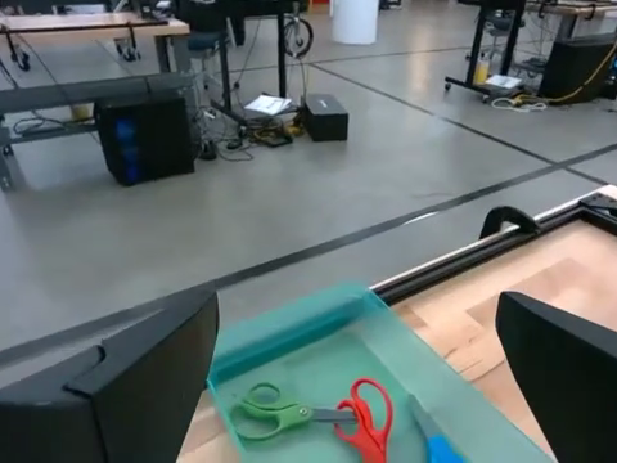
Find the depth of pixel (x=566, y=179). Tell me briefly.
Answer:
The depth is 2.76 m.
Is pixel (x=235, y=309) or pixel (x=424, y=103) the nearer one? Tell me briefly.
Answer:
Pixel (x=235, y=309) is closest.
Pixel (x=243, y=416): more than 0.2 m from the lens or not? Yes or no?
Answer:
Yes
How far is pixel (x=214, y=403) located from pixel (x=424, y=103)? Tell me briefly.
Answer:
approx 4.13 m
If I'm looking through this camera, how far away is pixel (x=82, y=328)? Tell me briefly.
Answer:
1.65 m or so.
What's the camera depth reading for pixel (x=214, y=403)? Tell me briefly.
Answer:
It's 0.39 m away.
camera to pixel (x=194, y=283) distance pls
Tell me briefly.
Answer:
Pixel (x=194, y=283) sits about 1.88 m away.
